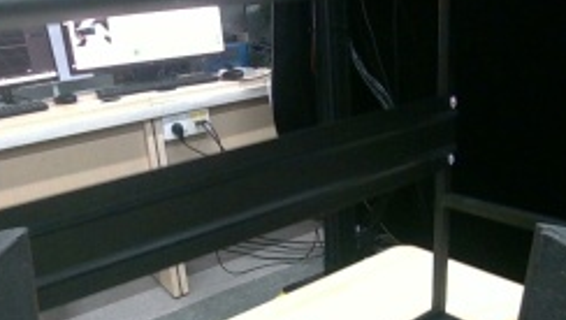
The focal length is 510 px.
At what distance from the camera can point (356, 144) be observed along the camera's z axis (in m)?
0.34

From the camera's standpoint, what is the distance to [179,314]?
171.1 cm

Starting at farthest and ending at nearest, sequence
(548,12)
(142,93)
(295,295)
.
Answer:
1. (142,93)
2. (548,12)
3. (295,295)

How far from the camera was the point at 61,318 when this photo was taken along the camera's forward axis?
1739 millimetres

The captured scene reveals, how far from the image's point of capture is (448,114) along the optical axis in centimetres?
39.2

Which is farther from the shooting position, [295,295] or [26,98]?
[26,98]

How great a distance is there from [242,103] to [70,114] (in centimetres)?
61.3

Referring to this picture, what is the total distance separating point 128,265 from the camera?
0.27m

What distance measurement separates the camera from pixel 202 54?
2175 mm

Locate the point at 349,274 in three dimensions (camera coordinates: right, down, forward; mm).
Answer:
(70, 123, 539)

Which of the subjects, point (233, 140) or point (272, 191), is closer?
point (272, 191)

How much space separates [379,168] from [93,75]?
190.3cm

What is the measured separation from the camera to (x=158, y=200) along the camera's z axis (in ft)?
0.91

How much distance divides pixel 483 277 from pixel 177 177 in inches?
14.20

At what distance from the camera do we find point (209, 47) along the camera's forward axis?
7.162ft

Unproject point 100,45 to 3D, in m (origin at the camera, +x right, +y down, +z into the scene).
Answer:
(-0.729, -0.458, 1.996)

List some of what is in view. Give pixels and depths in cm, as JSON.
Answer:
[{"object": "monitor", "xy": [144, 35], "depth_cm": 206.5}]

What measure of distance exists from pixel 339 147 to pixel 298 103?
1.49 m
